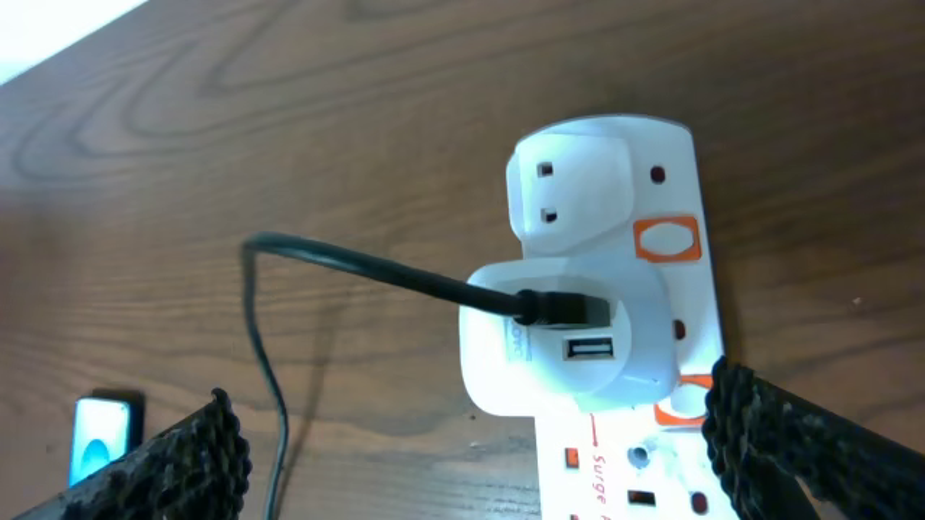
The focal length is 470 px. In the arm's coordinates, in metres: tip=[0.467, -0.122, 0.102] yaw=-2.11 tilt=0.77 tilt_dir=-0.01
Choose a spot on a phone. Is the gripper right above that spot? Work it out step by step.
Phone: at (107, 412)
Where the gripper would land: (535, 407)
Gap right in the image ≈ -0.333 m
Gap up in the image ≈ -0.027 m
Image right, in the arm's axes = (cos(yaw), sin(yaw)) = (cos(-2.11), sin(-2.11)) = (-0.513, -0.858)
Image up, in the arm's axes = (-sin(yaw), cos(yaw)) = (0.858, -0.513)
Move = gap right × image right + gap up × image up = -0.333 × (-0.513, -0.858) + (-0.027) × (0.858, -0.513) = (0.148, 0.300) m
Target = tip + move = (0.467, -0.122) + (0.148, 0.300) = (0.615, 0.178) m
Length of the move = √(0.148² + 0.300²) = 0.335 m
Lined up (within 0.02 m)? 0.335 ≥ 0.02, so no
